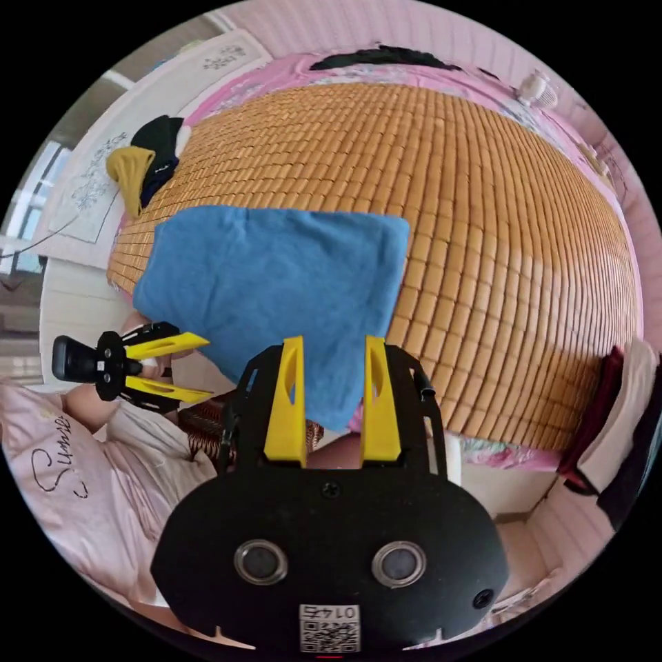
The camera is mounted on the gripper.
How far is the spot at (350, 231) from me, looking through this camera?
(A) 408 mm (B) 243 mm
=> B
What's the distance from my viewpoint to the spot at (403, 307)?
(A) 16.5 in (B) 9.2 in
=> B
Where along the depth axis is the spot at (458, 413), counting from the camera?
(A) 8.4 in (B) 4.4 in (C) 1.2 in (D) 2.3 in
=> A
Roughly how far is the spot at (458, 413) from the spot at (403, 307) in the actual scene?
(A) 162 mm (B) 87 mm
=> A
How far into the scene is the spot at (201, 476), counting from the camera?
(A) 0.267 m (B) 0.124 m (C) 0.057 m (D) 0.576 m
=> A
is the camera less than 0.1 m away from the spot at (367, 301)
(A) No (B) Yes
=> A
